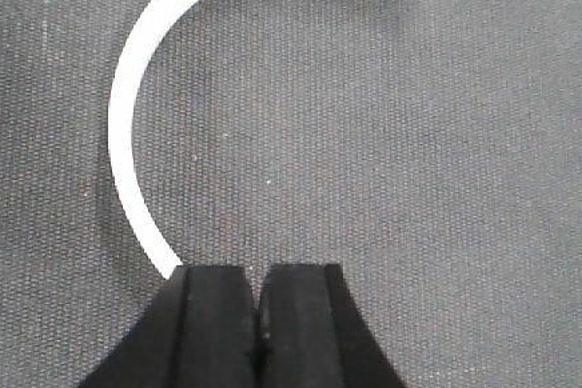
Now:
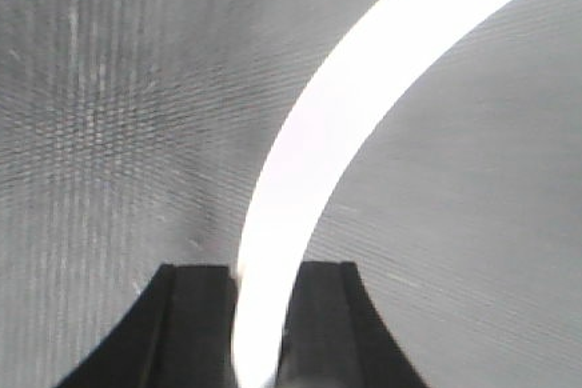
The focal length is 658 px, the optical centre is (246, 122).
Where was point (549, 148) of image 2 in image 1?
[351, 75]
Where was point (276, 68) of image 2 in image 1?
[177, 29]
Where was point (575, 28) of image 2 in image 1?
[354, 3]
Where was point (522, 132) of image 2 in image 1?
[333, 65]
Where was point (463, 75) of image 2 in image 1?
[292, 31]
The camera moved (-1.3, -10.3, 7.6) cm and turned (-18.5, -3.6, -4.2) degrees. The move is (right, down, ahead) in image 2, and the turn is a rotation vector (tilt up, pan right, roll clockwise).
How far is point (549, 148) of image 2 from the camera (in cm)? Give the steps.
Match in image 1: (351, 75)
Lens distortion: small
With the camera's turn undone = (351, 75) rotated by (18.5, 3.6, 4.2) degrees = (416, -143)
Disparity in y = -143 - 148 = -291 px
Pixels from centre = -143 - 122 = -265 px
Depth = (focal length × move down - pixels from centre × move ahead) / disparity = (658 × (-10.3) - (-265) × 7.6) / (-291) = (-6777.4 - (-2014)) / (-291) = -4763.4 / (-291) = 16.4 cm
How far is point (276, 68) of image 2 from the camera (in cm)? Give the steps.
Match in image 1: (177, 29)
Lens distortion: small
With the camera's turn undone = (177, 29) rotated by (18.5, 3.6, 4.2) degrees = (230, -210)
Disparity in y = -210 - 68 = -278 px
Pixels from centre = -210 - 122 = -332 px
Depth = (focal length × move down - pixels from centre × move ahead) / disparity = (658 × (-10.3) - (-332) × 7.6) / (-278) = (-6777.4 - (-2523.2)) / (-278) = -4254.2 / (-278) = 15.3 cm
